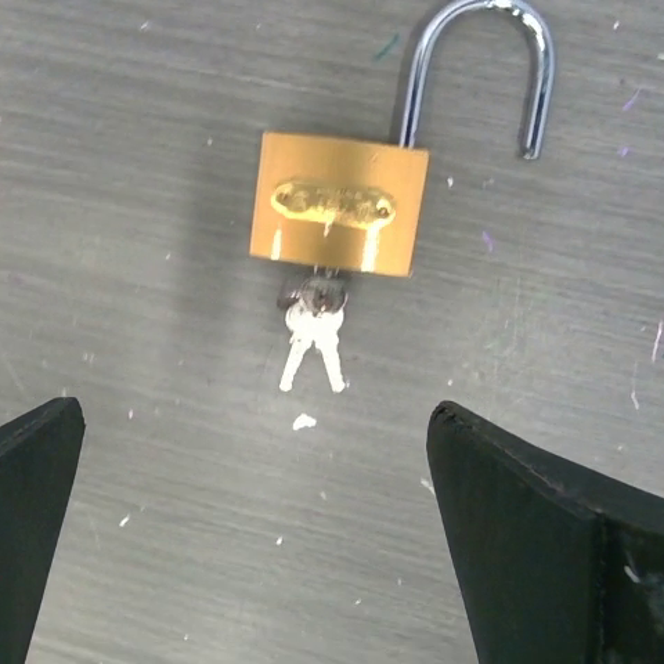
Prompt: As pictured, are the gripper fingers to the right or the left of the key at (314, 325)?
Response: left

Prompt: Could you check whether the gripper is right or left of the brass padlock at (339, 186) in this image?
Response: left

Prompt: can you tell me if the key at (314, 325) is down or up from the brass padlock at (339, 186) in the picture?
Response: down

